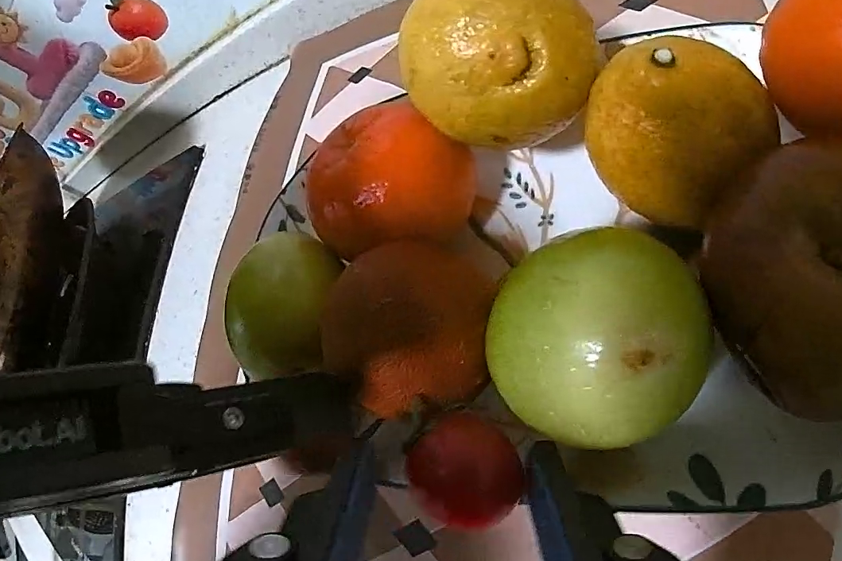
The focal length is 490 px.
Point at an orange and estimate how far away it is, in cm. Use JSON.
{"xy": [387, 176], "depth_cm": 15.0}
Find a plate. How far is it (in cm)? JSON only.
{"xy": [736, 453], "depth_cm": 11.1}
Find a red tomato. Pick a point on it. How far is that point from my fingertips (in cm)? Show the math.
Where the fingertips would meet: pixel (453, 464), depth ≈ 12.9 cm
Red tomato: pixel (467, 477), depth ≈ 11.3 cm
Ahead = object depth − fingertip depth = 11.3 − 12.9 = -1.6 cm
Right of the fingertips ≈ 0.3 cm
Down from the fingertips ≈ -0.1 cm
Total distance = √(ahead² + right² + down²) = √((-1.6)² + 0.3² + (-0.1)²) = 1.6 cm
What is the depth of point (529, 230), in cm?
17.3
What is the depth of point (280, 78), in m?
0.321
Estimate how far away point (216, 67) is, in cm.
33.7
